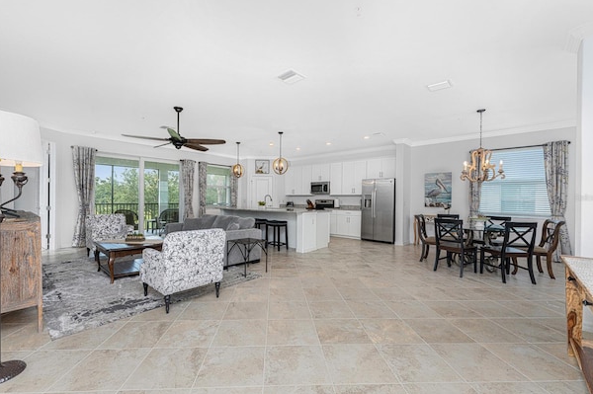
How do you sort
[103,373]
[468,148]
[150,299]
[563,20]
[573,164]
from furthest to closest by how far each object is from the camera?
[468,148] > [573,164] > [150,299] > [563,20] > [103,373]

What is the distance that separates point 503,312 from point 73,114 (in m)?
7.04

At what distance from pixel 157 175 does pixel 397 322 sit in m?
7.14

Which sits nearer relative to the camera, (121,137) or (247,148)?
(121,137)

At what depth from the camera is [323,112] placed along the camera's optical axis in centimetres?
457

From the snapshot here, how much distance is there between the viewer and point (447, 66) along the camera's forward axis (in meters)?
2.95

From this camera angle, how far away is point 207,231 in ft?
9.67

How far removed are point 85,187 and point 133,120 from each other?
224 cm

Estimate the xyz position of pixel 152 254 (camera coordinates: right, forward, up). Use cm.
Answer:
(-157, 287, -62)

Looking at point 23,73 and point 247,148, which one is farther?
point 247,148

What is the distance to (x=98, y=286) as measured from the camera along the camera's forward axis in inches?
134

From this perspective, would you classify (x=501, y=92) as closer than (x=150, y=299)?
No

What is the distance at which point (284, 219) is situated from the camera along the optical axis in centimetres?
637

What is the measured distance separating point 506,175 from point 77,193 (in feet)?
31.3

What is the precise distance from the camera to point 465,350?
7.07 feet

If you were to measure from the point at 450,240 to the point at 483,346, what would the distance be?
2680mm

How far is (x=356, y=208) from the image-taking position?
8334 millimetres

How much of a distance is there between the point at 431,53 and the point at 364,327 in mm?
2769

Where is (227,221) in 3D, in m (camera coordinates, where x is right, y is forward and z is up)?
(-1.42, 5.49, -0.51)

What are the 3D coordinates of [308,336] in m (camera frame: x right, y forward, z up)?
(0.11, 2.34, -1.23)

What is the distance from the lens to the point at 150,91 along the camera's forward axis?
369 cm

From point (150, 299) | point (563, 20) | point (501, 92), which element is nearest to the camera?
point (563, 20)

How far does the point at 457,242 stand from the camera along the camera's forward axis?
4.42 metres
